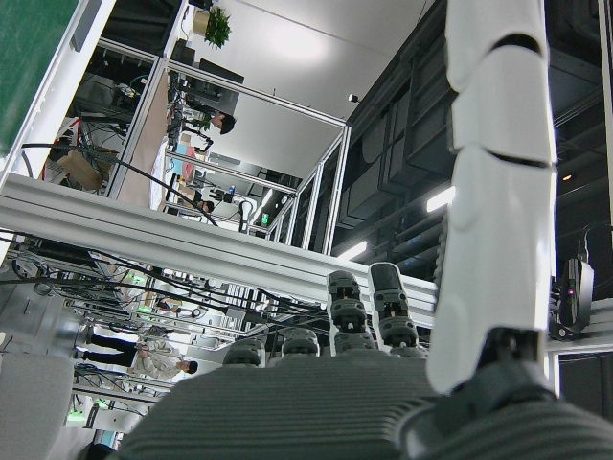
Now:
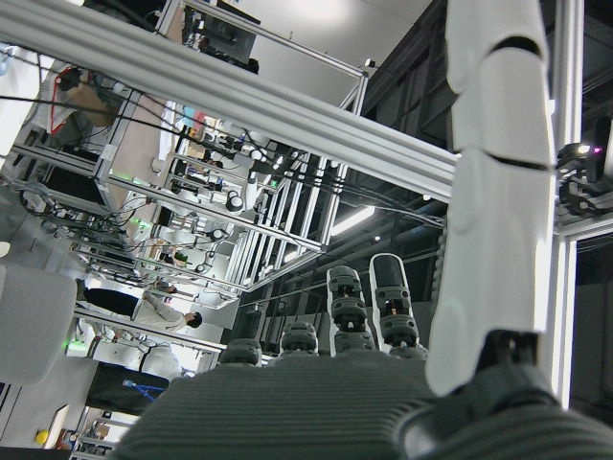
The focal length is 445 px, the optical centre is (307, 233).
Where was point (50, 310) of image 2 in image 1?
[48, 393]
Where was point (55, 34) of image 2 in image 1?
[50, 221]
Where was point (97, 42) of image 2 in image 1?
[90, 224]
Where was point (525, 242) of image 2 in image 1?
moved
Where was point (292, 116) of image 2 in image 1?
[281, 269]
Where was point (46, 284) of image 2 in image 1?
[43, 367]
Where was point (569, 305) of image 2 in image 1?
hidden
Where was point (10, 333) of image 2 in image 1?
[8, 421]
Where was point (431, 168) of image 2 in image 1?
[417, 301]
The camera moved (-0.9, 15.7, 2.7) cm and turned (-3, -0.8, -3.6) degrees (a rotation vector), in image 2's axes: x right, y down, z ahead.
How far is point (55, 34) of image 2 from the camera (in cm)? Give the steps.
In image 1: (50, 221)
Lens distortion: small
Without the rotation = (50, 221) rotated by (3, 0.8, 3.6) degrees = (59, 182)
Parallax in y = 182 - 34 = 148 px
Pixels from centre = 182 - 233 = -51 px
Depth = (focal length × move down - pixels from centre × move ahead) / parallax = (445 × 15.7 - (-51) × 2.7) / 148 = (6986.5 - (-137.7)) / 148 = 7124.2 / 148 = 48.1 cm
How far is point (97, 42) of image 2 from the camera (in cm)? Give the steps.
In image 1: (90, 224)
Lens distortion: small
Without the rotation = (90, 224) rotated by (3, 0.8, 3.6) degrees = (99, 187)
Parallax in y = 187 - 42 = 145 px
Pixels from centre = 187 - 233 = -46 px
Depth = (focal length × move down - pixels from centre × move ahead) / parallax = (445 × 15.7 - (-46) × 2.7) / 145 = (6986.5 - (-124.2)) / 145 = 7110.7 / 145 = 49.0 cm
